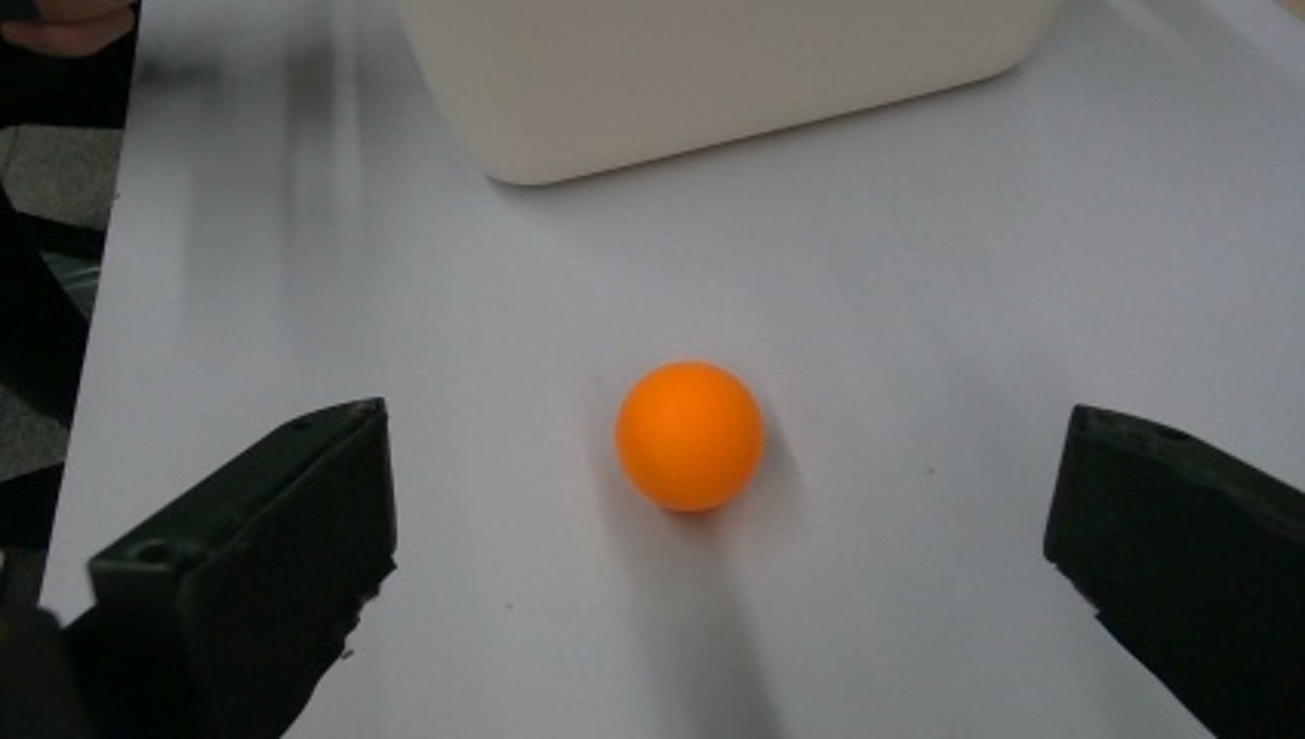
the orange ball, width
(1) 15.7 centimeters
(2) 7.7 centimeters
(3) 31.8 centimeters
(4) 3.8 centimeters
(4)
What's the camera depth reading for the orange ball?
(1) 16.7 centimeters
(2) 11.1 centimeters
(1)
